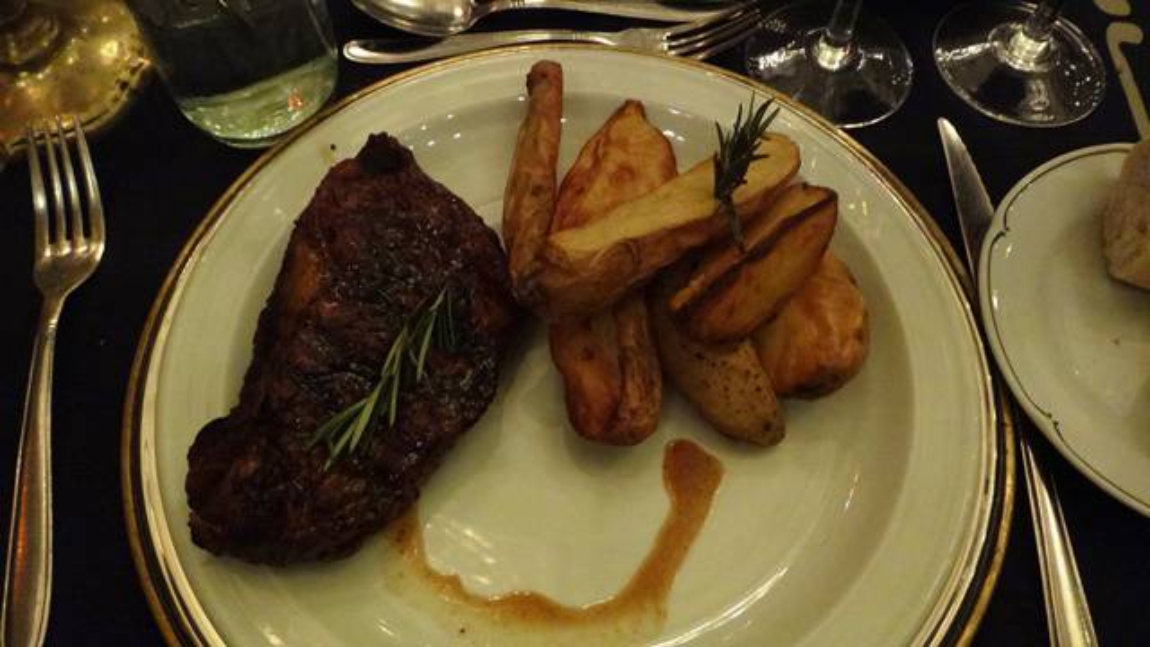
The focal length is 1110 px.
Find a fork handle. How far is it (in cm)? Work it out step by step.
Pixel: (455, 44)
Opposite edges: (344, 54), (610, 40)
Size in the image = √((610 - 344)² + (54 - 40)²) = 266 px
Physical size ≈ 12.1 cm
Distance = focal length × physical size / size in the image = 1110 × 12.1 / 266 = 50.5 cm
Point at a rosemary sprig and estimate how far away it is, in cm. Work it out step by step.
Pixel: (390, 378)
Opposite edges: (324, 468), (450, 295)
Size in the image = √((450 - 324)² + (468 - 295)²) = 214 px
Physical size ≈ 6.8 cm
Distance = focal length × physical size / size in the image = 1110 × 6.8 / 214 = 35.3 cm
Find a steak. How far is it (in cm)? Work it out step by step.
Pixel: (344, 358)
Opposite edges: (254, 559), (441, 186)
Size in the image = √((441 - 254)² + (559 - 186)²) = 417 px
Physical size ≈ 13.5 cm
Distance = focal length × physical size / size in the image = 1110 × 13.5 / 417 = 35.9 cm
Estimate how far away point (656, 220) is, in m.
0.359
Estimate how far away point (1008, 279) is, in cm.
42.0
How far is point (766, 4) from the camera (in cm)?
53.6
